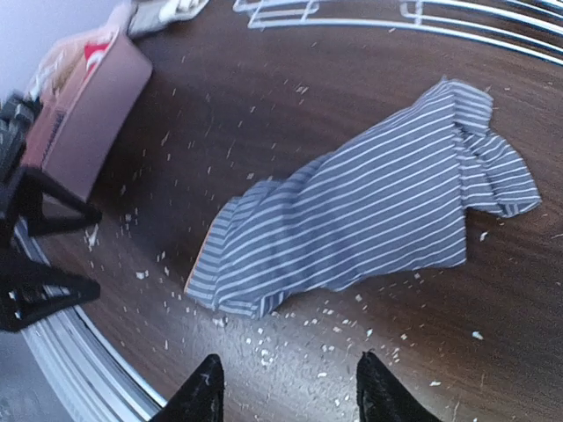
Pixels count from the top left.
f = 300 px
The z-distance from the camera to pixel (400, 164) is 7.0 inches.
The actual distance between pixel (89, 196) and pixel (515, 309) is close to 18.1 inches.
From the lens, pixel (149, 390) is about 9.3 inches away.
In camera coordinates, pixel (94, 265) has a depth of 11.8 inches.
